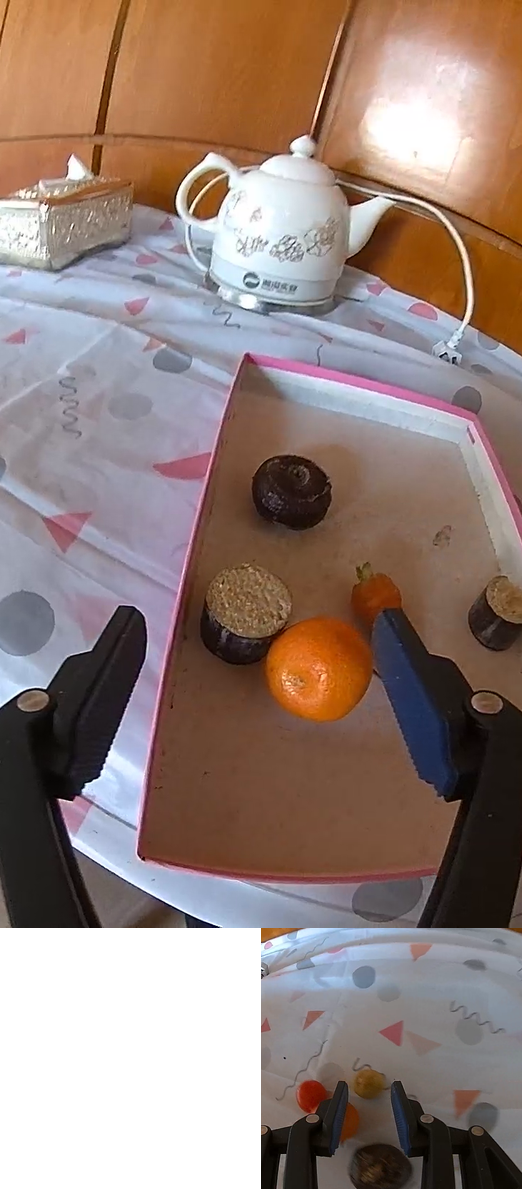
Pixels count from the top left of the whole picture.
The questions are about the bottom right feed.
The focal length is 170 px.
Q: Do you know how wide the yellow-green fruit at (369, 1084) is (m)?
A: Around 0.026 m across.
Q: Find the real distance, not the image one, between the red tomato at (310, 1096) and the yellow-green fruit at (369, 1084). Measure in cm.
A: My estimate is 5.3 cm.
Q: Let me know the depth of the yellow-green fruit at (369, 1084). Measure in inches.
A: Looks like 5.3 in.
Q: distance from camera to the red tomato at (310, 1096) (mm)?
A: About 140 mm.
